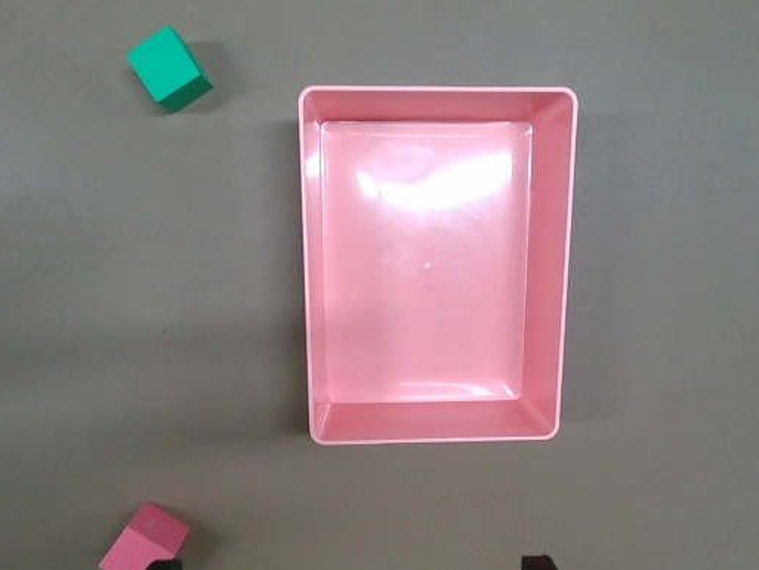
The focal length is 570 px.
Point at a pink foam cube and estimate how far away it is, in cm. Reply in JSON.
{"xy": [153, 538], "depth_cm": 62.0}
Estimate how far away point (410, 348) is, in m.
0.635
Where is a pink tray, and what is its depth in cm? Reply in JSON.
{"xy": [438, 187], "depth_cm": 59.6}
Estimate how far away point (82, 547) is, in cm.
67.1
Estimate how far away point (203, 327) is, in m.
0.619
